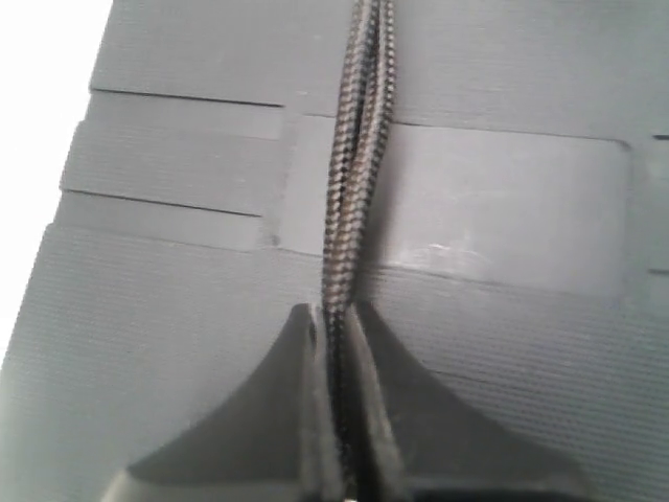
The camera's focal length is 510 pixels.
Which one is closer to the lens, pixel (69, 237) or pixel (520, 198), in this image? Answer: pixel (520, 198)
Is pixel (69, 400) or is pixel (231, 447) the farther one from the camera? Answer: pixel (69, 400)
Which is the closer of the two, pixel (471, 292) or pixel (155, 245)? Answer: pixel (471, 292)
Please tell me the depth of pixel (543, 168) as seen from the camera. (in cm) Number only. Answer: 14.7
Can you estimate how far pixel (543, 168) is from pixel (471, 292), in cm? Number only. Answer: 4.1
